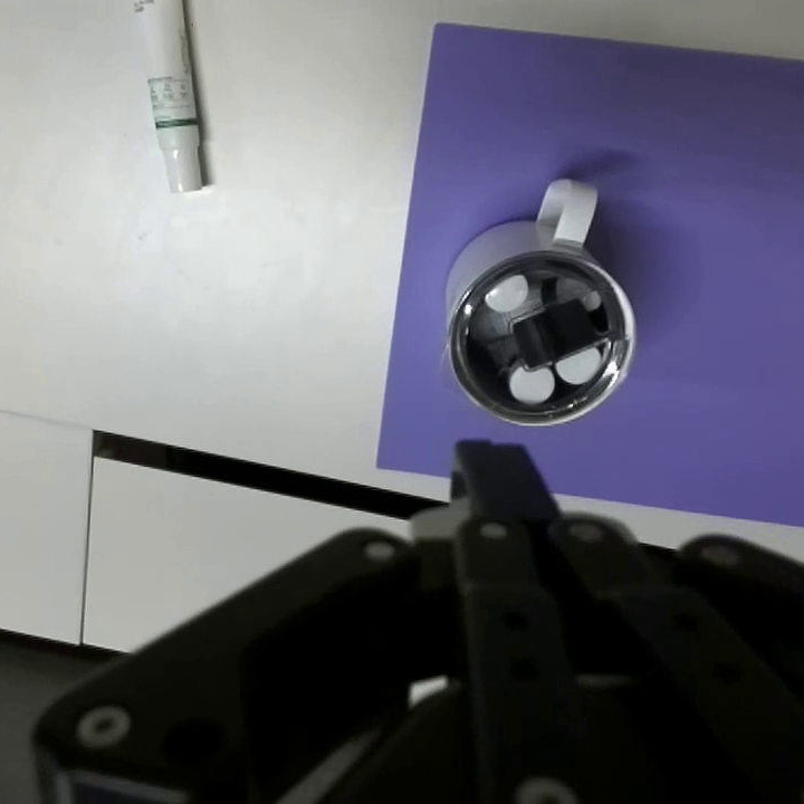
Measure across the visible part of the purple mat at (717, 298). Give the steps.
Physical size ≈ 26.0 cm
Edge pixels: (689, 511), (750, 57)
Size in the image = √((750 - 689)² + (511 - 57)²) = 458 px
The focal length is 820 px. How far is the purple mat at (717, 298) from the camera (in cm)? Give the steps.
Depth = focal length × physical size / size in the image = 820 × 26.0 / 458 = 46.6 cm
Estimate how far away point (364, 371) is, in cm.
50.3
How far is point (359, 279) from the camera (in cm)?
48.1
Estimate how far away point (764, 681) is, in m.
0.09
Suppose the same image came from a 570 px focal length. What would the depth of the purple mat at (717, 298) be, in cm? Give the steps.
Depth = focal length × physical size / size in the image = 570 × 26.0 / 458 = 32.4 cm
